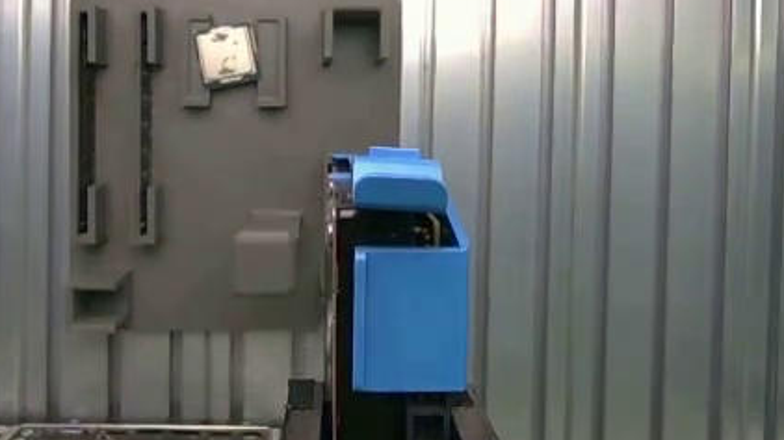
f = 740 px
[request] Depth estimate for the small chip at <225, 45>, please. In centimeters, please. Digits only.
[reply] 45.4
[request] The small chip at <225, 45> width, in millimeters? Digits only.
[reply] 36
